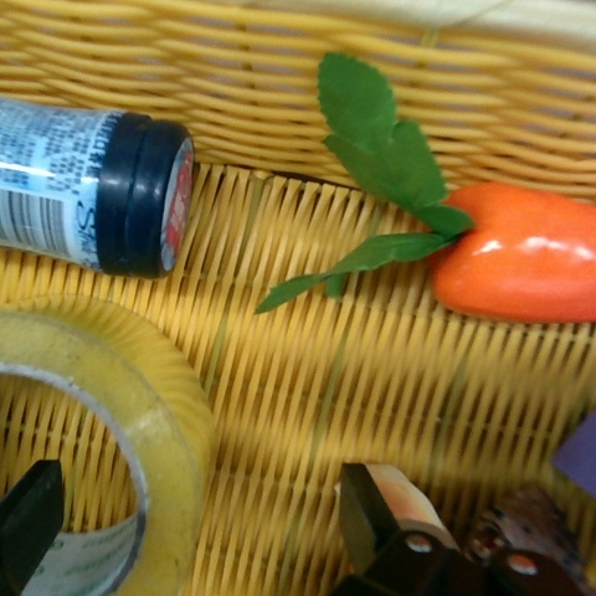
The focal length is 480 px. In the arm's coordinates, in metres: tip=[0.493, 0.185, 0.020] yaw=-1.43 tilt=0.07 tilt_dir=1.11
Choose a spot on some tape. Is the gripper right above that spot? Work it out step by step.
Tape: at (163, 416)
Where the gripper would land: (206, 474)
Gap right in the image ~ -0.009 m
Gap up in the image ~ 0.029 m
Image right, in the arm's axes = (cos(yaw), sin(yaw)) = (cos(-1.43), sin(-1.43)) = (0.140, -0.990)
Image up, in the arm's axes = (-sin(yaw), cos(yaw)) = (0.990, 0.140)
Move = gap right * image right + gap up * image up = -0.009 * (0.140, -0.990) + 0.029 * (0.990, 0.140) = (0.027, 0.013) m
Goal = tip + move = (0.493, 0.185) + (0.027, 0.013) = (0.520, 0.198) m
Distance to move = sqrt(0.027**2 + 0.013**2) = 0.030 m
Lined up (within 0.02 m)? 0.030 >= 0.02, so no
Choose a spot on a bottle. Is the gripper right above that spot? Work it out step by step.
Bottle: at (24, 173)
Where the gripper would land: (206, 474)
Gap right in the image ~ -0.044 m
Gap up in the image ~ 0.096 m
Image right, in the arm's axes = (cos(yaw), sin(yaw)) = (cos(-1.43), sin(-1.43)) = (0.140, -0.990)
Image up, in the arm's axes = (-sin(yaw), cos(yaw)) = (0.990, 0.140)
Move = gap right * image right + gap up * image up = -0.044 * (0.140, -0.990) + 0.096 * (0.990, 0.140) = (0.089, 0.057) m
Goal = tip + move = (0.493, 0.185) + (0.089, 0.057) = (0.582, 0.242) m
Distance to move = sqrt(0.089**2 + 0.057**2) = 0.106 m
Lined up (within 0.02 m)? 0.106 >= 0.02, so no
